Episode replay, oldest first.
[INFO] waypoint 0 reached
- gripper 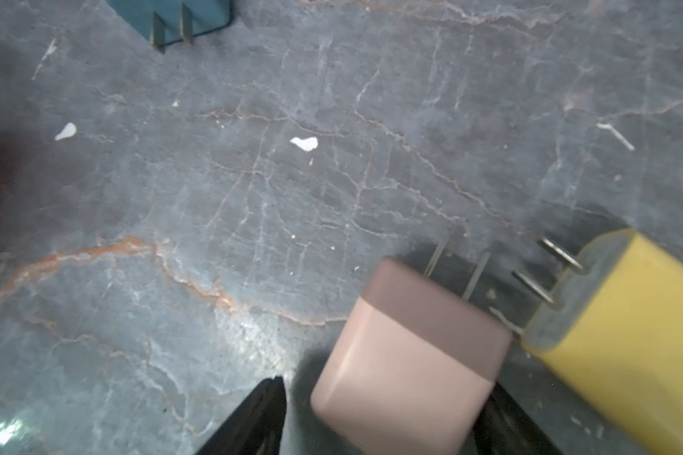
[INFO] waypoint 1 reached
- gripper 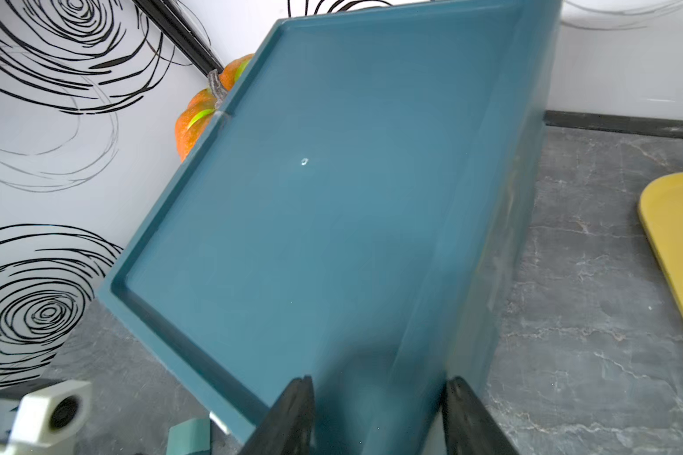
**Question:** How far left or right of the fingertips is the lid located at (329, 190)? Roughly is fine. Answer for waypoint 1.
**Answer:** left: 0.02 m

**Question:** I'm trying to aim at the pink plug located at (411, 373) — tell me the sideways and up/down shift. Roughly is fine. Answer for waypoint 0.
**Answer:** right: 0.01 m / up: 0.02 m

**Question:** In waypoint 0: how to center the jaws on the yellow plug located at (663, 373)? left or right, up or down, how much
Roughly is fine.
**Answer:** right: 0.07 m / up: 0.03 m

